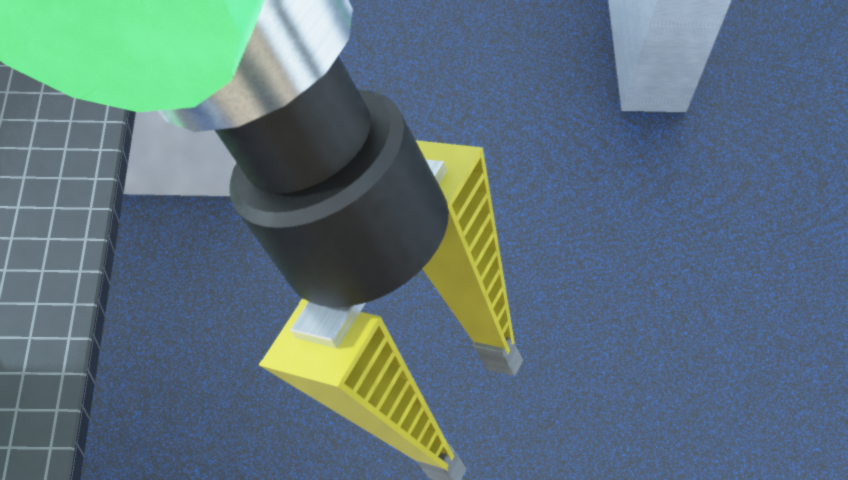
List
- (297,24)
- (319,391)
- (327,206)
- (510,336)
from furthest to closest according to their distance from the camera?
(510,336) → (319,391) → (327,206) → (297,24)

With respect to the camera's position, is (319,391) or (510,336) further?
(510,336)

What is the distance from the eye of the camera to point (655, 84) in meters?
1.906

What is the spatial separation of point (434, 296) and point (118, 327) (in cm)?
48.2

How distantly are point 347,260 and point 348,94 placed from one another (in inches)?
2.29

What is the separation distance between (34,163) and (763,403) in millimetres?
1193

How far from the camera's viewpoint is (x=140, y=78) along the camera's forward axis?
0.327 meters

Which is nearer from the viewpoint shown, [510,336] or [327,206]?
[327,206]

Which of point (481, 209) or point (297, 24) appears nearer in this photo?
point (297, 24)

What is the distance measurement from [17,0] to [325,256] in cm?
13.5

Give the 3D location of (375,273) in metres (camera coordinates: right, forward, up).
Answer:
(-0.017, 0.405, -0.012)

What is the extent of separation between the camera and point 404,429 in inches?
18.06

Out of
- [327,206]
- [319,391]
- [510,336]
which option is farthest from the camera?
[510,336]

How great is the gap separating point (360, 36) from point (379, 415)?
1655 mm

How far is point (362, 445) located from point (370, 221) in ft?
4.223

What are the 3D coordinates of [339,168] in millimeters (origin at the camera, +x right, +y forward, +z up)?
(-29, 386, 24)

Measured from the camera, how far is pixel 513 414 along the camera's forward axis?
167.5cm

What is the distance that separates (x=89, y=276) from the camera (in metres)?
0.832

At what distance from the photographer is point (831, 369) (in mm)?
1737

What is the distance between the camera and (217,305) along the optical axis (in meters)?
1.744

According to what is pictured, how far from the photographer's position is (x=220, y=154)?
1745mm

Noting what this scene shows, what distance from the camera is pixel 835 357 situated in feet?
5.734

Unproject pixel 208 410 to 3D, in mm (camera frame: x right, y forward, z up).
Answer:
(-313, 1656, -248)
